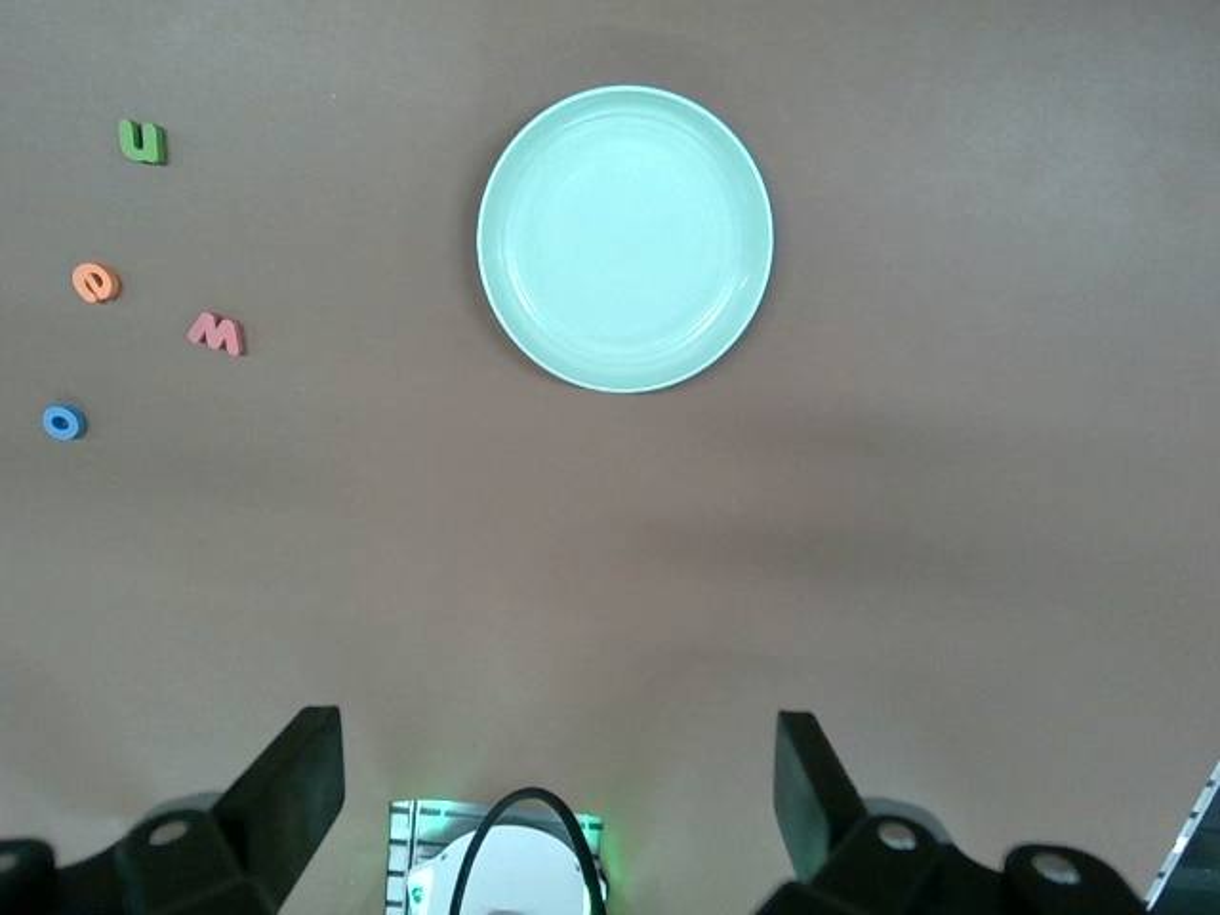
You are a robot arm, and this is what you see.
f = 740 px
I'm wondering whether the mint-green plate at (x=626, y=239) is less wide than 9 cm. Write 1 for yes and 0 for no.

0

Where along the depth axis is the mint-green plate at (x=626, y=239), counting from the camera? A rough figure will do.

51 cm

